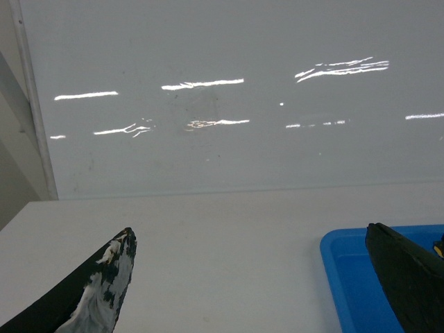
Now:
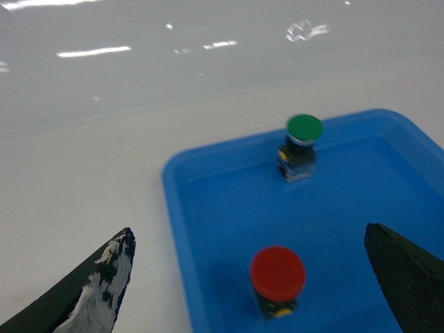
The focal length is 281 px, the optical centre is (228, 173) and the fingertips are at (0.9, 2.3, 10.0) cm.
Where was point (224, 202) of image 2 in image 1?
[374, 282]
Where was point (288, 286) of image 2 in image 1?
out of view
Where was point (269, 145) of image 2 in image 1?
[421, 238]
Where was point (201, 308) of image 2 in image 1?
out of view
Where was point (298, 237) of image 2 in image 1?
out of view
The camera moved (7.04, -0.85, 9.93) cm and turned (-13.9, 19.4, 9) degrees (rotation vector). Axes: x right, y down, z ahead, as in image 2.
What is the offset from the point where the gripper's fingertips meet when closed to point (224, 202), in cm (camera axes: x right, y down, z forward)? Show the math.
Same point in image 1: (374, 282)
Lens distortion: small
With the camera's turn undone = (374, 282) rotated by (13.9, -19.4, -9) degrees = (271, 188)
Shift in x = 271 - 224 = 47 px
Pixels from centre = 271 - 228 = 43 px
Depth = (focal length × move right - pixels from centre × move ahead) / shift = (281 × 7.04 - 43 × 9.93) / 47 = (1978.24 - 426.99) / 47 = 1551.25 / 47 = 33.0 cm
Right of the camera = (x - centre x) × depth / focal length = (224 - 228) × 33.0 / 281 = -0.5 cm
Down from the camera = (y - centre y) × depth / focal length = (202 - 173) × 33.0 / 281 = 3.4 cm
From the fingertips = (right, down, depth) - fingertips = (-0.5, 3.4, 33.0) - (0.9, 2.3, 10.0) = (-1.4, 1.1, 23.0) cm
Between the fingers? no
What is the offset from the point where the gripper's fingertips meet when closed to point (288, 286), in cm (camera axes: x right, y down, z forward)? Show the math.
Same point in image 1: out of view, so can't triangulate
Depth ≈ 19.0 cm
Right of the camera = (x - centre x) × depth / focal length = (288 - 228) × 19.0 / 281 = 4.1 cm
Down from the camera = (y - centre y) × depth / focal length = (286 - 173) × 19.0 / 281 = 7.6 cm
From the fingertips = (right, down, depth) - fingertips = (4.1, 7.6, 19.0) - (0.9, 2.3, 10.0) = (3.2, 5.3, 9.0) cm
Between the fingers? no
